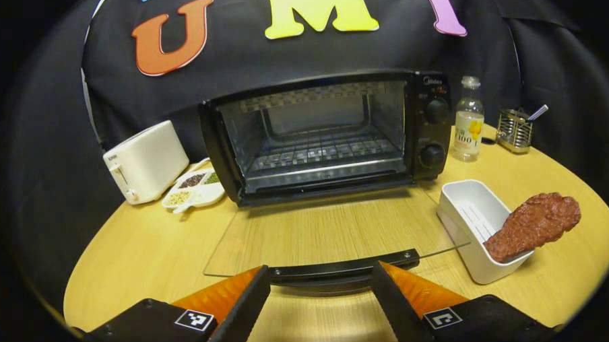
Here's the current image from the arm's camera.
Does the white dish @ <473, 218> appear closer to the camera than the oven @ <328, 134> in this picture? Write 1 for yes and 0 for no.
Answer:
1
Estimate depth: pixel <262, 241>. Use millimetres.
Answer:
267mm.
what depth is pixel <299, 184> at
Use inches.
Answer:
12.4in.
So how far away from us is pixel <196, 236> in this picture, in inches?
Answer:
11.7in.
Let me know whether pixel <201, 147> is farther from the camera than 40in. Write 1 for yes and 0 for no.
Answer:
0
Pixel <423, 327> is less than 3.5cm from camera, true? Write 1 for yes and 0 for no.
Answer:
0
